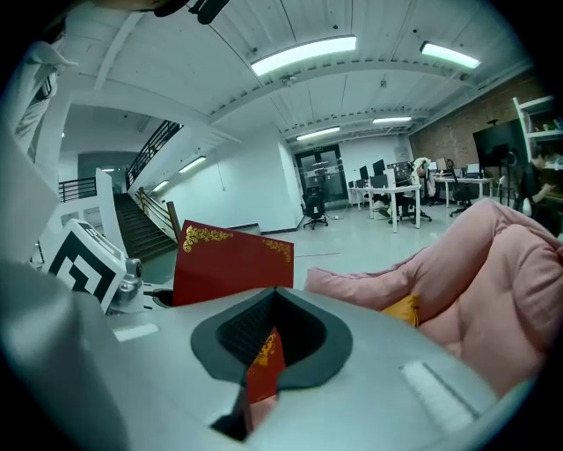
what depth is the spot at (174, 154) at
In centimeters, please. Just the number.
286.7
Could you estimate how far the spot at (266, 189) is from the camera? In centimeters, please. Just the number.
336.7
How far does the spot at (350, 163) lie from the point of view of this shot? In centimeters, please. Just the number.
452.8
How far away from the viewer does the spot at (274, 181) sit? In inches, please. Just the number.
128.3
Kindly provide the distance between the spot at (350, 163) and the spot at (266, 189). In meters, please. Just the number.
3.614
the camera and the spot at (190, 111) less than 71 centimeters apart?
No
